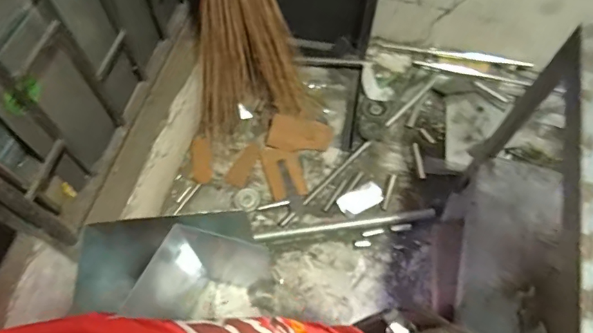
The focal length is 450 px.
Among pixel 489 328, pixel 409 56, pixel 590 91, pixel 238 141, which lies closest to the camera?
pixel 590 91

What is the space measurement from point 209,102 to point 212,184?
7.85 inches

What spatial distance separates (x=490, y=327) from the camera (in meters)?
0.824

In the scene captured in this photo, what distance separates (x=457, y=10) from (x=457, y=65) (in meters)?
0.166

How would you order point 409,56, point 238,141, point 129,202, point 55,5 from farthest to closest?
point 409,56
point 238,141
point 129,202
point 55,5

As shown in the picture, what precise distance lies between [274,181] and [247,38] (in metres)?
0.339

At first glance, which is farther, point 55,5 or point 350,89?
point 350,89

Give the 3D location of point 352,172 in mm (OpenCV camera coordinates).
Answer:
(137, 15, 1114)

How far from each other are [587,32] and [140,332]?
2.289ft

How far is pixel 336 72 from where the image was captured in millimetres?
1228

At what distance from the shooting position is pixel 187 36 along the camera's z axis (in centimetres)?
108.8

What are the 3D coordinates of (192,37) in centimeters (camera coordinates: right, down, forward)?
(-25.0, -31.0, 108.2)

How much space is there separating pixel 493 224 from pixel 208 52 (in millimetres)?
698

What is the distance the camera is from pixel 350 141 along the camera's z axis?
1129 mm

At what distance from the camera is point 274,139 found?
111.7 centimetres

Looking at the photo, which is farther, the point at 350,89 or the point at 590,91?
the point at 350,89

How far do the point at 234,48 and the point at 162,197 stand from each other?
38.2cm

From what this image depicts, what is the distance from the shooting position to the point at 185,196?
1.061 m

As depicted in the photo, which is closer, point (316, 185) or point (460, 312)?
point (460, 312)

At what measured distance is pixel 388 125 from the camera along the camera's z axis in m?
1.163

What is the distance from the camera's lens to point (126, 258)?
926mm

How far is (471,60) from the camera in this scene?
4.054 feet

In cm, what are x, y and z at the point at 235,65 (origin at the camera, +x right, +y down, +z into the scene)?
(-14.1, -23.1, 103.7)
